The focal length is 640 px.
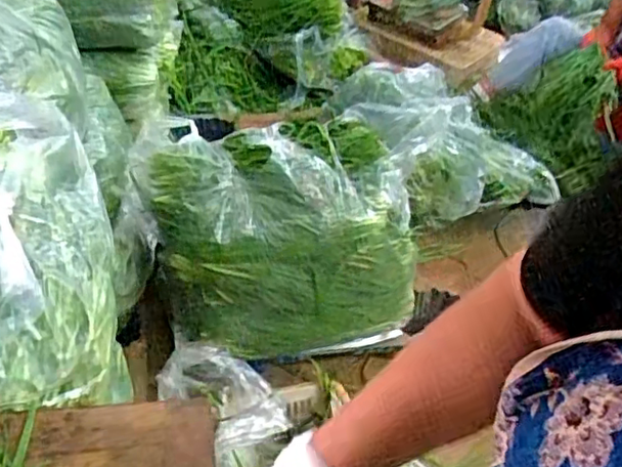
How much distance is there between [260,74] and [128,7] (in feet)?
2.75

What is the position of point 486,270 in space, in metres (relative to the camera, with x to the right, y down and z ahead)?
(0.456, 0.097, 1.700)

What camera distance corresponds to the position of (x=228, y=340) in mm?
1329

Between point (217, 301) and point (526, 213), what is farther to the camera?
point (526, 213)

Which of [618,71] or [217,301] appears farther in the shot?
[618,71]

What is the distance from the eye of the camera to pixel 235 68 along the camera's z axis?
7.427 ft

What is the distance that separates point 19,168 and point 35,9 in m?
0.51

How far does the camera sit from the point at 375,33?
7.708 feet

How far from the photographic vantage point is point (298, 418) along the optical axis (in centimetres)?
136.3

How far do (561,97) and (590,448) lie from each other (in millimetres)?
1812

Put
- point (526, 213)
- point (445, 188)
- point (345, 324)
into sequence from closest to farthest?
point (345, 324)
point (445, 188)
point (526, 213)

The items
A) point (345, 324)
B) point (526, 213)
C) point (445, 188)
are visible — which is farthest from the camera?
point (526, 213)

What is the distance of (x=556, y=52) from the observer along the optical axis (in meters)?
2.30

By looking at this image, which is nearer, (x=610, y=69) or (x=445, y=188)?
(x=445, y=188)

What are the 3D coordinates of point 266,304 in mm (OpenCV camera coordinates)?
(-91, 145, 1302)

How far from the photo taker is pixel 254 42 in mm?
2287

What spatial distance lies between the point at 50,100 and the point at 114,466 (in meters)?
0.70

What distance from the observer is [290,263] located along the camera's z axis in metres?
1.24

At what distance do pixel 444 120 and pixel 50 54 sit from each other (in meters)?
0.78

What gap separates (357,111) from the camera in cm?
145.1

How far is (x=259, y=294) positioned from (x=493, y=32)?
1.75 meters

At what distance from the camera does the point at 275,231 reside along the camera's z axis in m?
1.23

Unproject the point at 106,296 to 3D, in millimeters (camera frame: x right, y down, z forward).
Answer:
(-259, 80, 799)
